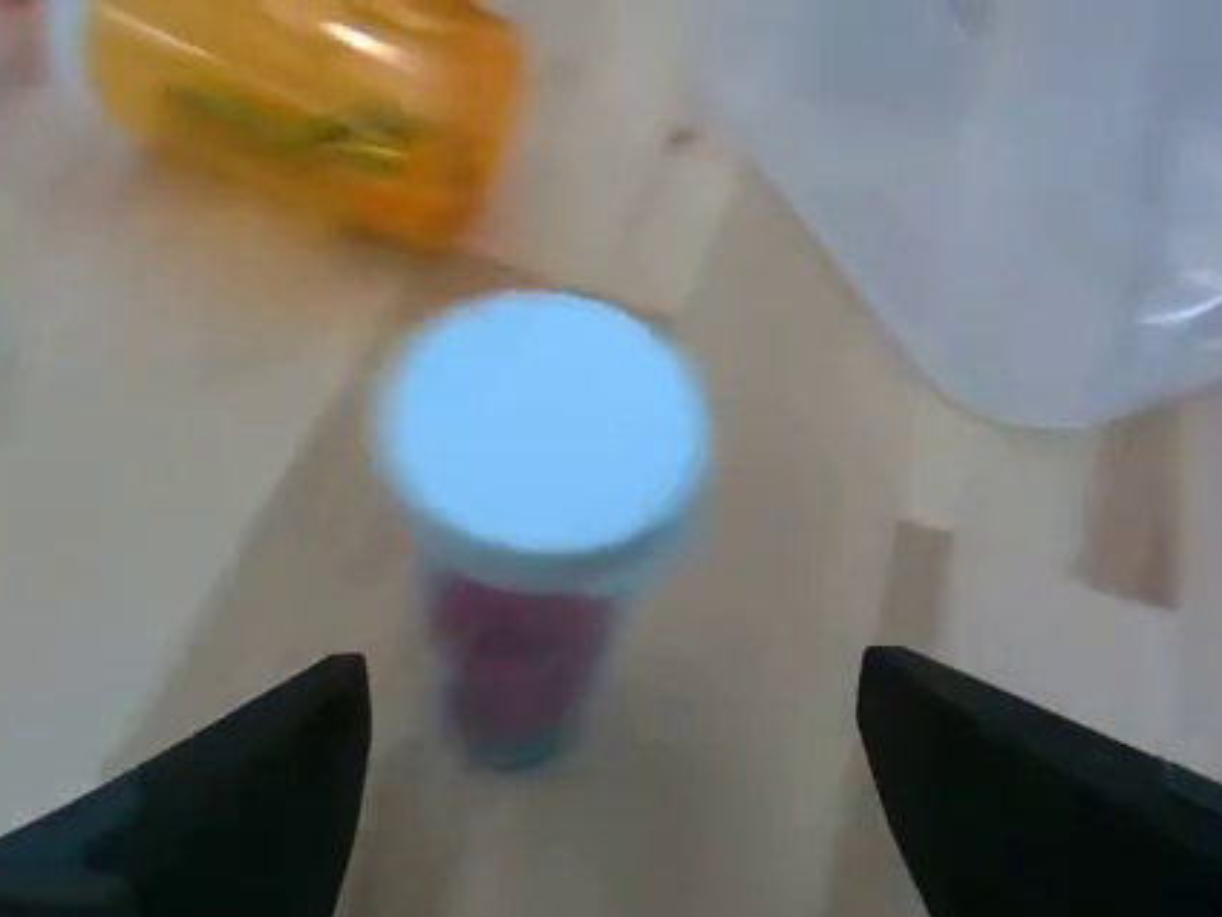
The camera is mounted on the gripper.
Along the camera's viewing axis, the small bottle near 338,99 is 14.3 centimetres out.
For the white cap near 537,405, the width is 2.6 centimetres.
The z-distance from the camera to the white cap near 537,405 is 7.4 centimetres.
